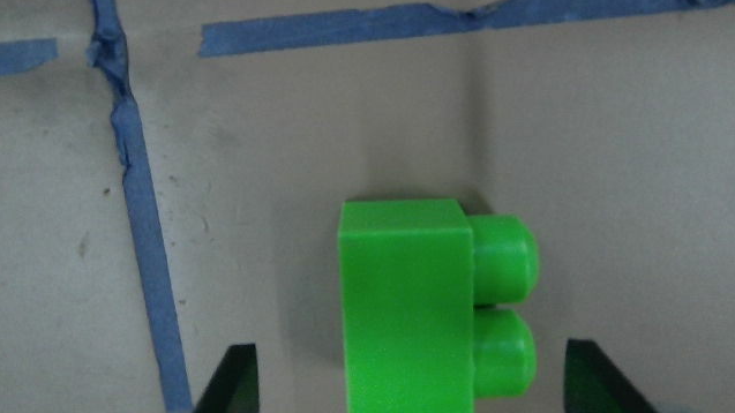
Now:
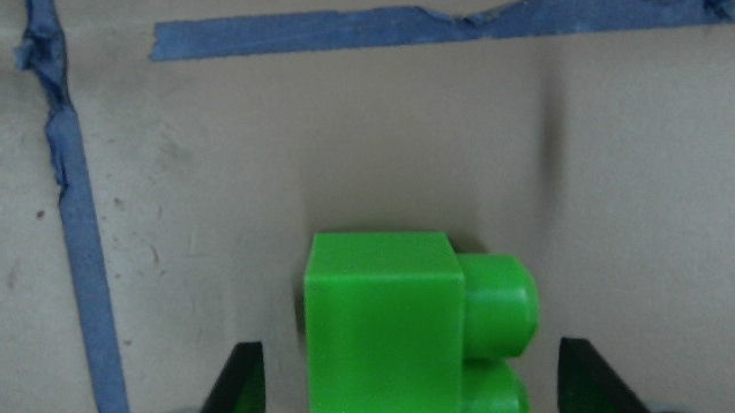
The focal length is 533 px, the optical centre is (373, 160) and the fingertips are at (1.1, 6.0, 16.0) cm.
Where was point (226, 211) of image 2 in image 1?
[266, 185]
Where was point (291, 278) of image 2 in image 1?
[323, 242]
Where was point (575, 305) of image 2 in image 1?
[572, 260]
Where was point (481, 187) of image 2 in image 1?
[486, 158]
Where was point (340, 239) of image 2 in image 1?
[365, 205]
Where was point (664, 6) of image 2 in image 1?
out of view
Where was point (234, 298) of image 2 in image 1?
[274, 260]
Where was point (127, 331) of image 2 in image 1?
[182, 292]
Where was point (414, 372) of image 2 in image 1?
[432, 315]
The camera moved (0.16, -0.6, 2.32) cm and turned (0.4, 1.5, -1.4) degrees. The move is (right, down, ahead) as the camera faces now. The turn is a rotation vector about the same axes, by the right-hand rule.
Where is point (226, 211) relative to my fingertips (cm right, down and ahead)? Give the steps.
In image 1: (266, 185)
Lens distortion: small
Corrected for the turn = (266, 185) rotated by (-0.4, -1.5, 1.4) degrees = (251, 186)
Shift in x = 251 − 226 = 25 px
Pixels from centre = 251 − 373 = -122 px
Depth = (focal length × move right − pixels from centre × move ahead) / shift = (533 × 0.16 − (-122) × 2.32) / 25 = (85.28 − (-283.04)) / 25 = 368.32 / 25 = 14.7 cm
Right of the camera = (x − centre x) × depth / focal length = (226 − 373) × 14.7 / 533 = -4.1 cm
Down from the camera = (y − centre y) × depth / focal length = (211 − 160) × 14.7 / 533 = 1.4 cm
Offset = (right, down, depth) − fingertips = (-4.1, 1.4, 14.7) − (1.1, 6.0, 16.0) = (-5.2, -4.6, -1.3) cm
Between the fingers? no
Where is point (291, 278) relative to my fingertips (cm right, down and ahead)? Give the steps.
In image 1: (323, 242)
Lens distortion: small
Corrected for the turn = (323, 242) rotated by (-0.4, -1.5, 1.4) degrees = (307, 245)
Shift in y = 245 − 278 = -33 px
Pixels from centre = 245 − 160 = 85 px
Depth = (focal length × move down − pixels from centre × move ahead) / shift = (533 × (-0.6) − 85 × 2.32) / (-33) = (-319.8 − 197.2) / (-33) = -517 / (-33) = 15.7 cm
Right of the camera = (x − centre x) × depth / focal length = (291 − 373) × 15.7 / 533 = -2.4 cm
Down from the camera = (y − centre y) × depth / focal length = (278 − 160) × 15.7 / 533 = 3.5 cm
Offset = (right, down, depth) − fingertips = (-2.4, 3.5, 15.7) − (1.1, 6.0, 16.0) = (-3.5, -2.5, -0.3) cm
Between the fingers? no
